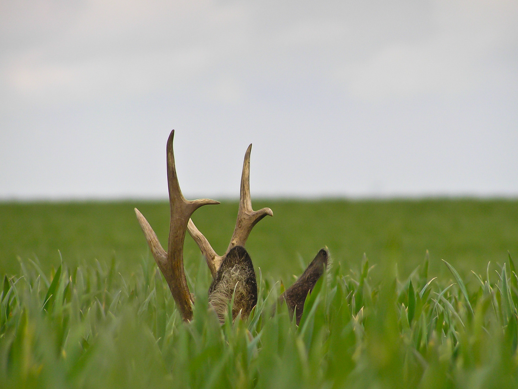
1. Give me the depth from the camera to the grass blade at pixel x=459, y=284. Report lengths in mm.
675mm
